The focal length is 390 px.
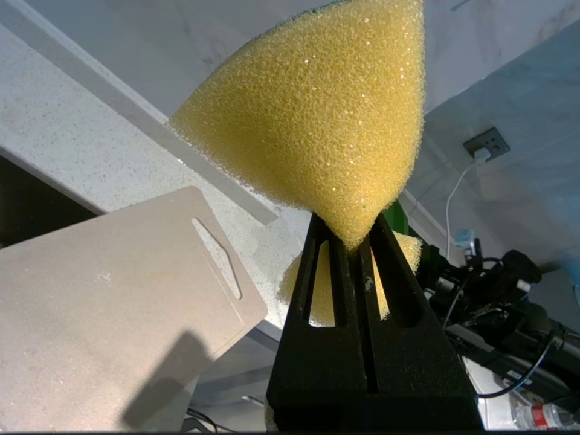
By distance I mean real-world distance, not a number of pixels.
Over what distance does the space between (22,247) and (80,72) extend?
26.8 centimetres

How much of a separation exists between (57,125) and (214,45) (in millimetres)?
237

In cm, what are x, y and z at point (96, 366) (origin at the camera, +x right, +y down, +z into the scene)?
(-22.1, 17.1, 46.4)

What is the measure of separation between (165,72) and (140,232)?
23.1 cm

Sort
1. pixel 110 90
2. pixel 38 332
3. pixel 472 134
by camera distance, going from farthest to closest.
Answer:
pixel 472 134, pixel 110 90, pixel 38 332

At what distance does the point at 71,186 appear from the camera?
534 millimetres

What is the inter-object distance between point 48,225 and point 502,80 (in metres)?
0.94

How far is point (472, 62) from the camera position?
18.43 inches

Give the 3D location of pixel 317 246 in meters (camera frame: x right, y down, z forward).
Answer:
(0.009, 0.009, 0.117)

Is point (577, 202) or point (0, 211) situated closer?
point (0, 211)

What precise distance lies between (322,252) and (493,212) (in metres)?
1.20

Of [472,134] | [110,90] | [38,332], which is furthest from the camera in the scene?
[472,134]

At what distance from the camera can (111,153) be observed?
593mm

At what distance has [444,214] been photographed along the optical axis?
119.1cm

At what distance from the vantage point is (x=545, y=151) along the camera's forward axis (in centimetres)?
97.3

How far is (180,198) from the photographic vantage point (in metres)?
0.64

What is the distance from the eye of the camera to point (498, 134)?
3.173ft

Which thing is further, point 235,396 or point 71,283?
point 235,396

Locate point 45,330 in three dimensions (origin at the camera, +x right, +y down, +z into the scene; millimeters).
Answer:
(-266, 123, 445)

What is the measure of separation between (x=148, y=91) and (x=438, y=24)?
1.357ft

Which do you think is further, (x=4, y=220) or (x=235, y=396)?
(x=235, y=396)

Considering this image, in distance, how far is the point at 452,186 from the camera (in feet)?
3.64

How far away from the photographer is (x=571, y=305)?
112.3 cm
